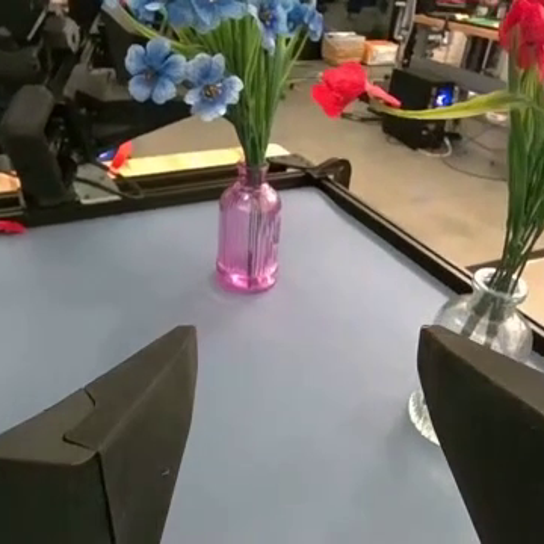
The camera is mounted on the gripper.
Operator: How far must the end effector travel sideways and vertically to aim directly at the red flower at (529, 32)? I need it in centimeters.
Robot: 8.0 centimeters to the right and 7.3 centimeters up, then it's aligned.
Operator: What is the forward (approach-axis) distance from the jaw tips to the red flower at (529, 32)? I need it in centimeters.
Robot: 9.8 centimeters more.
